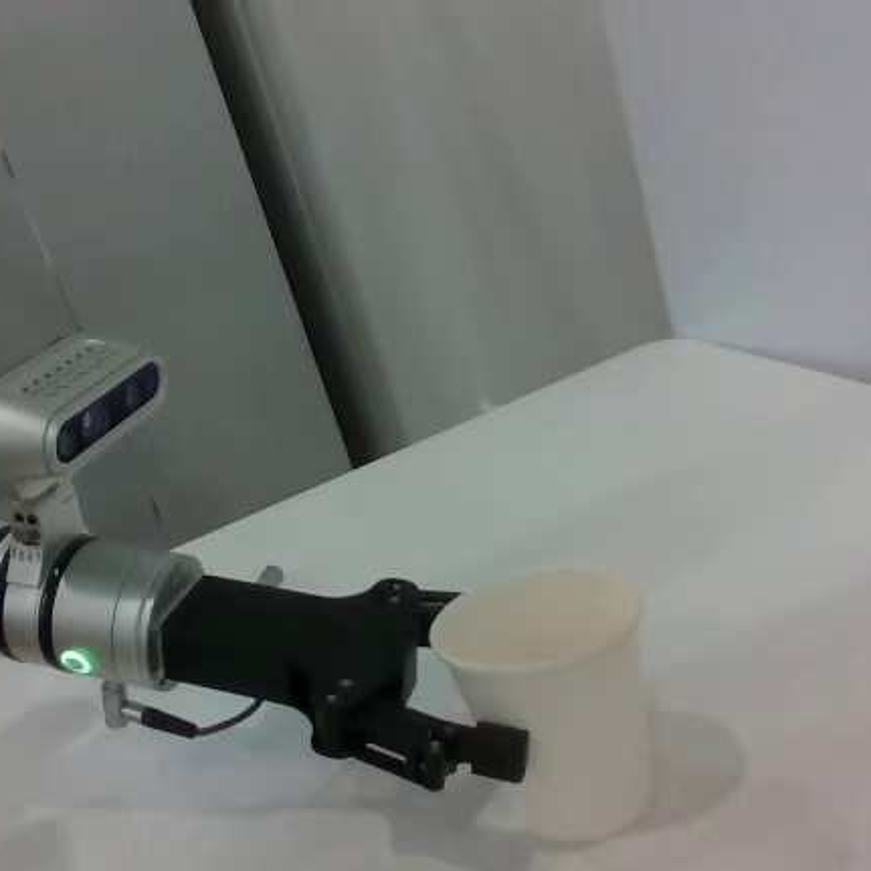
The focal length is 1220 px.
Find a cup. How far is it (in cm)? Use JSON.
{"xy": [556, 698], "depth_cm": 41.4}
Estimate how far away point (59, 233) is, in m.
2.24
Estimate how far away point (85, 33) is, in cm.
215.6
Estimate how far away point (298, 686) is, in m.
0.46
